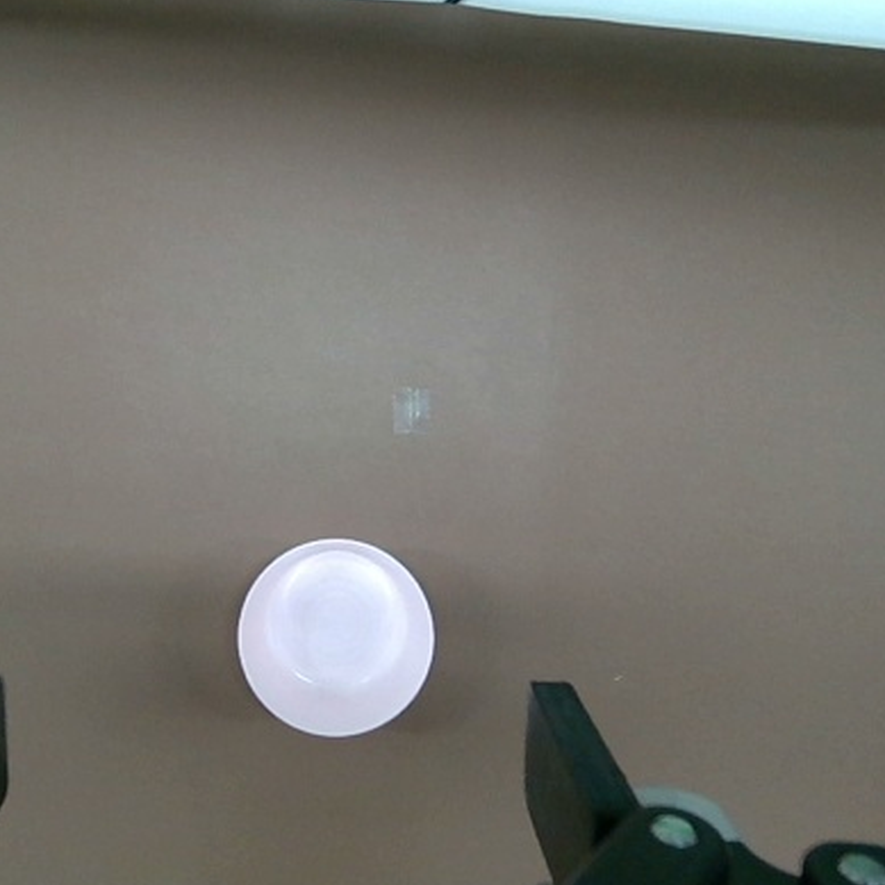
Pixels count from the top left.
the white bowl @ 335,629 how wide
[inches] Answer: 4.8 in.
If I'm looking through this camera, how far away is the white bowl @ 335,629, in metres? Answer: 0.578 m.
